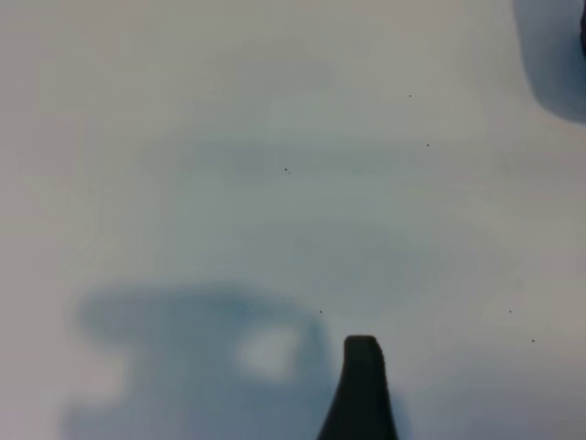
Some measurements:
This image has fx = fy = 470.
> Less than 200 mm from the camera: is that where the spot at pixel (x=190, y=114) is?
nope
> Report the depth value at the spot at pixel (x=149, y=16). In mm, please. Number only.
373
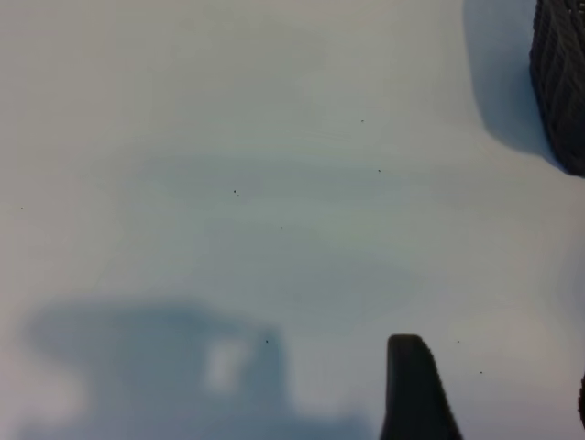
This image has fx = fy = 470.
> Less than 900 mm from the camera: is that where the spot at pixel (x=259, y=25) is?
yep
> Report the depth value at the spot at pixel (x=104, y=305). In mm, please. Number only.
258
